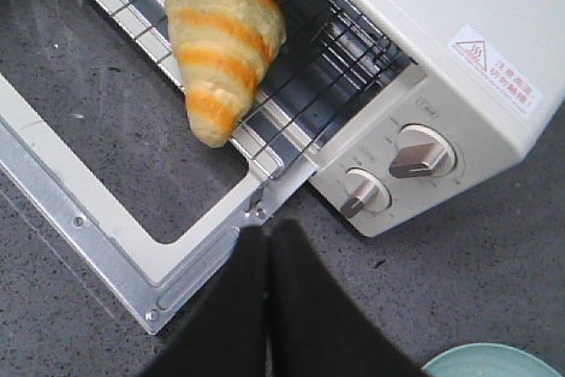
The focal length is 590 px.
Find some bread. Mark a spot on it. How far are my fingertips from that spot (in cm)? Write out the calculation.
Where the fingertips would meet: pixel (277, 267), depth ≈ 11.7 cm
Bread: pixel (225, 18), depth ≈ 37.4 cm
Ahead = object depth − fingertip depth = 37.4 − 11.7 = 25.7 cm
Right of the fingertips ≈ -3.2 cm
Down from the fingertips ≈ -8.8 cm
Straight-line distance = √(ahead² + right² + down²) = √(25.7² + (-3.2)² + (-8.8)²) = 27.4 cm
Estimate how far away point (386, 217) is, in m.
0.404
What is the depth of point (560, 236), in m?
0.538
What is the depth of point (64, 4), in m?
0.472
